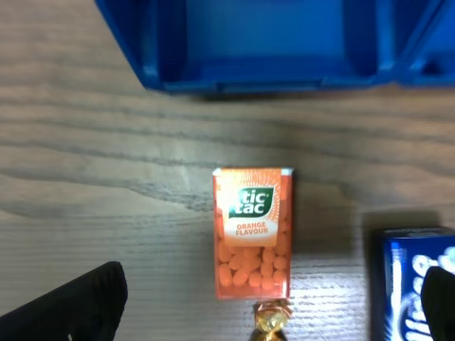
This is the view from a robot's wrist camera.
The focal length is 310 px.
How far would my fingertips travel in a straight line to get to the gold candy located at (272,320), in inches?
2.8 inches away.
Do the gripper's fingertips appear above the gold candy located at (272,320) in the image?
Yes.
